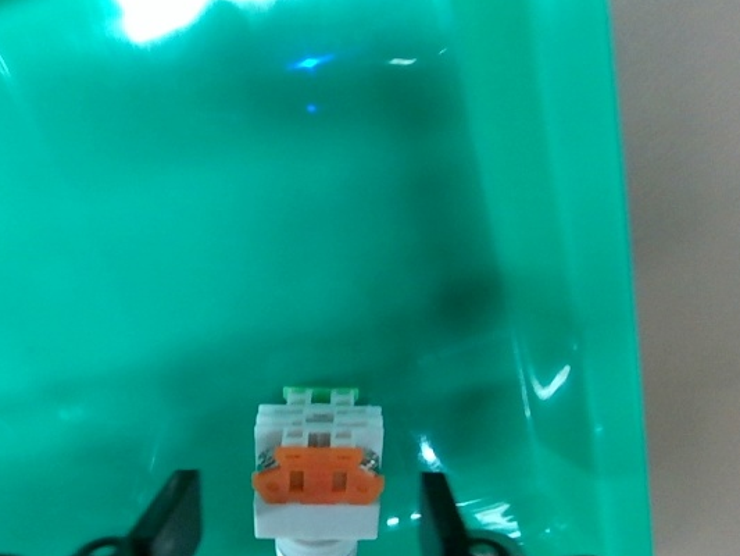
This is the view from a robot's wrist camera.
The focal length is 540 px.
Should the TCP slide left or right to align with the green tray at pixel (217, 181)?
left

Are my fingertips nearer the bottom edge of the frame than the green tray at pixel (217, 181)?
yes

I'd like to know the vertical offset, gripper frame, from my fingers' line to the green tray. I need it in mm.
93 up

